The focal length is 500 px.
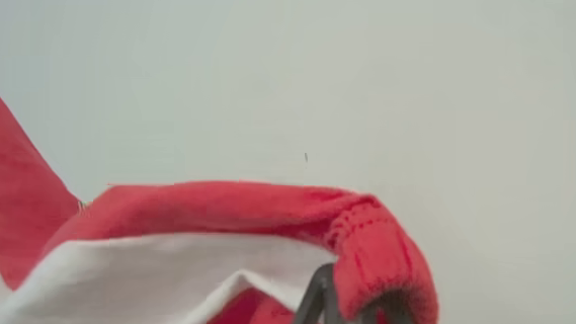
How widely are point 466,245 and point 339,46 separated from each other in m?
0.235

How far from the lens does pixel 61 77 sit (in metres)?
0.806

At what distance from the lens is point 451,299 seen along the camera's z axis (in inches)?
18.10

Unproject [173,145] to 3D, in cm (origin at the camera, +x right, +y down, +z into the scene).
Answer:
(-14.2, -1.8, 67.8)

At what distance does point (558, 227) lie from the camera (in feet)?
1.314

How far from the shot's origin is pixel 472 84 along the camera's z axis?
446 mm

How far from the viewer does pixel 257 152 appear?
1.957 ft

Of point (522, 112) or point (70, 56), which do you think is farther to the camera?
point (70, 56)

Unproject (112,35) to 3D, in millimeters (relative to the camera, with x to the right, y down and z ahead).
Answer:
(-223, -158, 731)

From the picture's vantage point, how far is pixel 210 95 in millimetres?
635

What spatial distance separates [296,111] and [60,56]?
0.417 meters

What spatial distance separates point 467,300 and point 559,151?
0.531 ft

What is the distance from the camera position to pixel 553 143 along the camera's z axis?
1.324 ft

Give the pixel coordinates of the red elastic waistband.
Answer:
[378, 245]

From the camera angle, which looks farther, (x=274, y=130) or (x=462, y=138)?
(x=274, y=130)

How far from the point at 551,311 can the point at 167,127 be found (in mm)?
506

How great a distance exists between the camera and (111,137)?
0.751 m

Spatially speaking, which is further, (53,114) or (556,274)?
(53,114)
